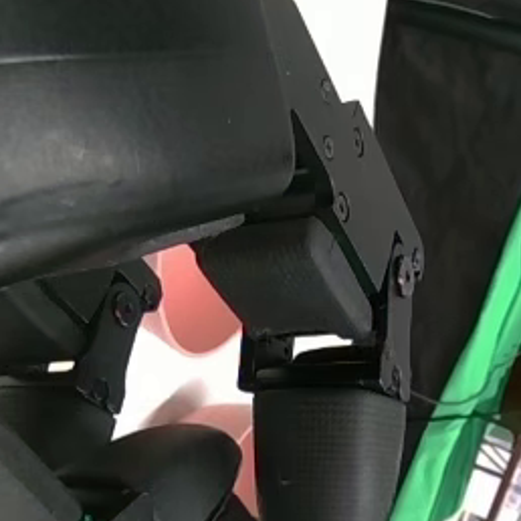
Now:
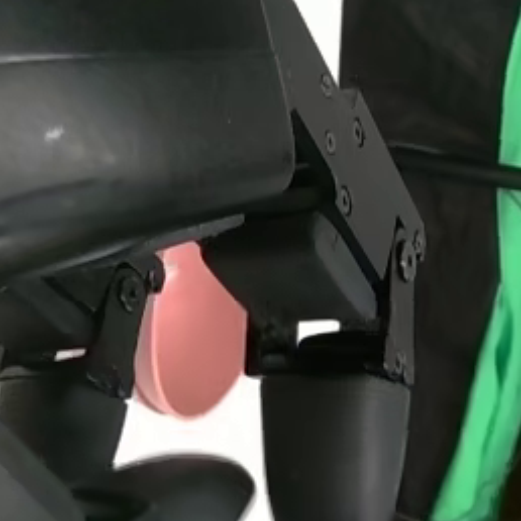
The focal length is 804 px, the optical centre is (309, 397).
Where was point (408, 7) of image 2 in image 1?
out of view
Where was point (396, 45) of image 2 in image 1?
out of view
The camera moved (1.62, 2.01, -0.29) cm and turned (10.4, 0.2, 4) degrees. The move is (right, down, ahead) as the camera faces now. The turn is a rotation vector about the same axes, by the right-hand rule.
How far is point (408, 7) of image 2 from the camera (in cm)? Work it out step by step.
Same point in image 1: out of view, so can't triangulate
Depth by eye ~ 79.2 cm
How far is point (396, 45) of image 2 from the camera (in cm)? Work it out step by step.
Same point in image 1: out of view, so can't triangulate
Depth by eye ~ 81.6 cm
